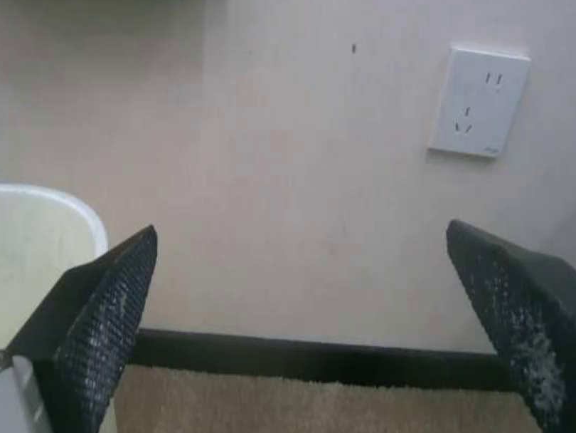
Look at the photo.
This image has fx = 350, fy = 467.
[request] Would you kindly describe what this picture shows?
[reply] Two dark, textured gripper fingers reach toward a pale wall with an electrical fitting, above a dark strip and a brown carpet, with a rounded, pale, white-rimmed object on the left.
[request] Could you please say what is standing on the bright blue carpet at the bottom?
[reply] The carpet is brown, not blue.
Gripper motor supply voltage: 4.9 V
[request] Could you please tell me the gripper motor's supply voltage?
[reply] 4.9 V.
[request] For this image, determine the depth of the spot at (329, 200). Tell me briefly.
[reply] It's roughly 45.7 centimeters from the lens.
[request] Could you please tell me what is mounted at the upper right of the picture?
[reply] A white wall socket.
